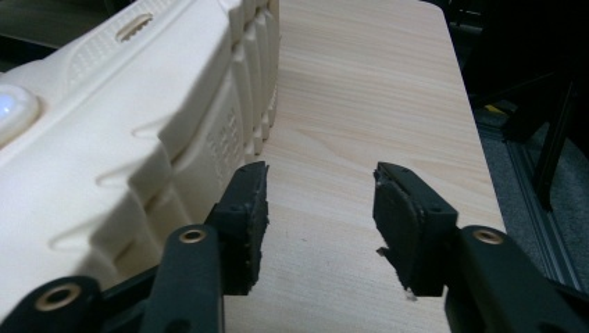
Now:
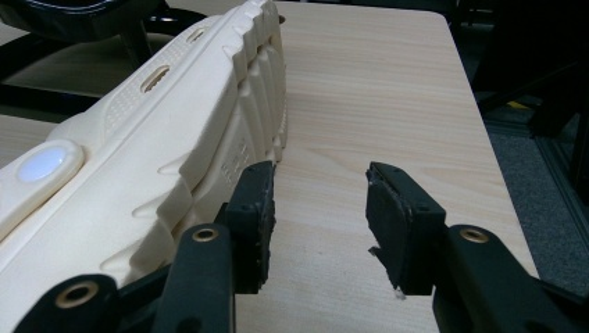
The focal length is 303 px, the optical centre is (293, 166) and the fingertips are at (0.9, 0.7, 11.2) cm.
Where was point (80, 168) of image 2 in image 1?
[33, 121]
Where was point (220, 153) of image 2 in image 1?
[206, 121]
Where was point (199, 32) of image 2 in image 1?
out of view
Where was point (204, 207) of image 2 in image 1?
[185, 181]
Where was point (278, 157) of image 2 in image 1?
[265, 135]
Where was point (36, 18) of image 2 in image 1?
out of view
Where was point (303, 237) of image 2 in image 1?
[286, 222]
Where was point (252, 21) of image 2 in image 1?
out of view
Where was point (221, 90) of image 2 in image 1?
[214, 48]
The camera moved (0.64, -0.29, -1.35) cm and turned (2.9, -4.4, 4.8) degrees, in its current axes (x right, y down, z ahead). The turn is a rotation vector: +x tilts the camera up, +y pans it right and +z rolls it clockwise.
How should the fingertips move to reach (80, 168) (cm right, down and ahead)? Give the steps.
In image 1: (33, 121)
Lens distortion: small
With the camera's turn undone = (33, 121) rotated by (-2.9, 4.4, -4.8) degrees = (70, 158)
Disparity in x = 70 - 80 = -10 px
Pixels from centre = 70 - 293 = -223 px
Depth = (focal length · move right - pixels from centre · move ahead) / disparity = (303 · 0.64 - (-223) · (-1.35)) / (-10) = (193.92 - 301.05) / (-10) = -107.13 / (-10) = 10.7 cm
Right of the camera = (x - centre x) · depth / focal length = (80 - 293) · 10.7 / 303 = -7.5 cm
Down from the camera = (y - centre y) · depth / focal length = (168 - 166) · 10.7 / 303 = 0.1 cm
From the fingertips = (right, down, depth) - fingertips = (-7.5, 0.1, 10.7) - (0.9, 0.7, 11.2) = (-8.4, -0.6, -0.5) cm
Would the fingertips close on that exact spot? no
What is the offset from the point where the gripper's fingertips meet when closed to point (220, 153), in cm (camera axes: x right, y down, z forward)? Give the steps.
In image 1: (206, 121)
Lens distortion: small
With the camera's turn undone = (206, 121) rotated by (-2.9, 4.4, -4.8) degrees = (228, 144)
Disparity in y = 144 - 153 = -9 px, too small to triangulate
Estimated depth ≈ 13.0 cm
Right of the camera = (x - centre x) · depth / focal length = (220 - 293) · 13.0 / 303 = -3.1 cm
Down from the camera = (y - centre y) · depth / focal length = (153 - 166) · 13.0 / 303 = -0.6 cm
From the fingertips = (right, down, depth) - fingertips = (-3.1, -0.6, 13.0) - (0.9, 0.7, 11.2) = (-4.0, -1.3, 1.8) cm
Would the fingertips close on that exact spot? no
